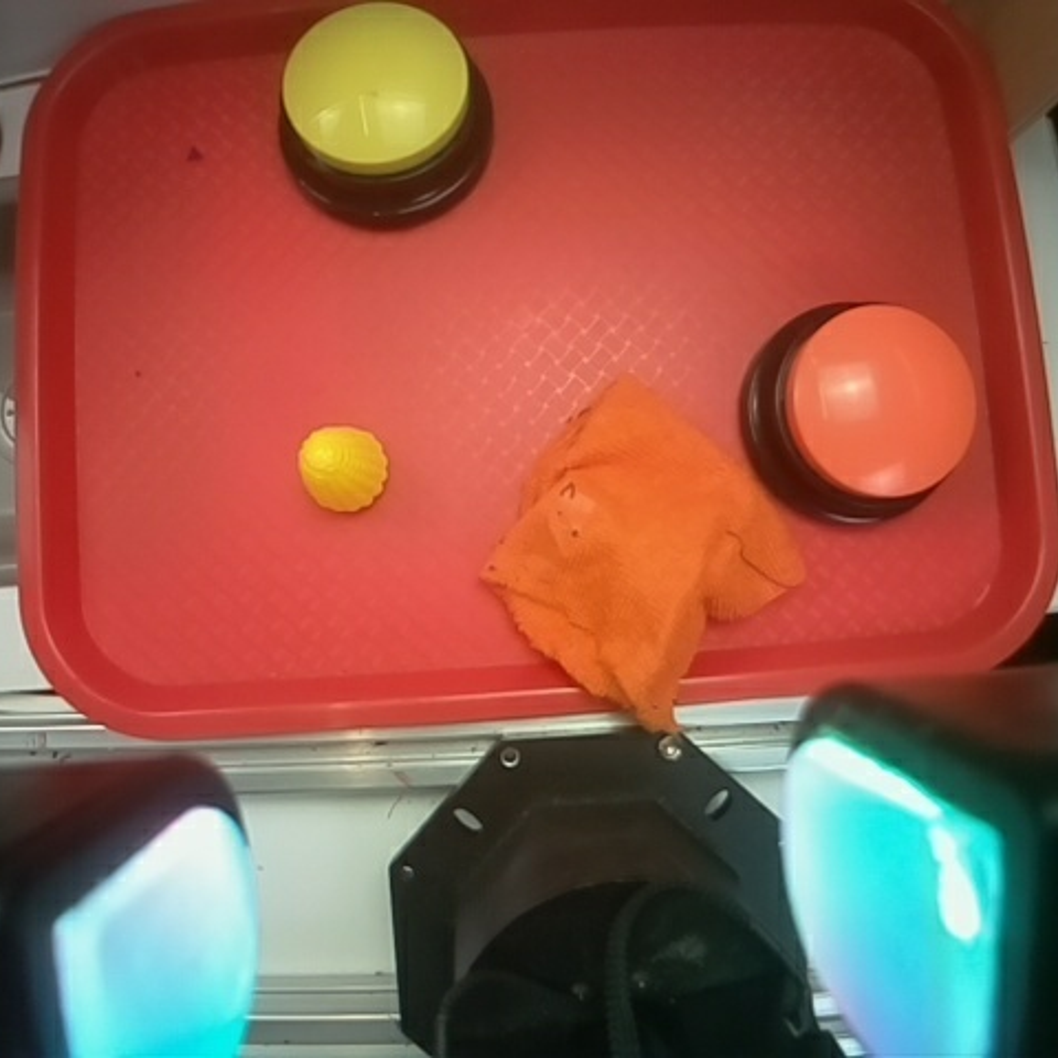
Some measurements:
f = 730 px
In this photo, the way the orange cloth at pixel (642,538) must go, left or right, to reach the orange button is right.
direction to move the orange cloth at pixel (642,538) to reach the small yellow ribbed corn-shaped toy, left or right: left
If the orange button were picked up and set down at the red textured plastic tray at pixel (710,170), it would have traveled across the image to the left.
The answer for where the red textured plastic tray at pixel (710,170) is vertically in the image relative to the orange cloth at pixel (642,538) is up.
Looking at the image, the red textured plastic tray at pixel (710,170) is positioned relative to the orange button in this vertical direction: up.
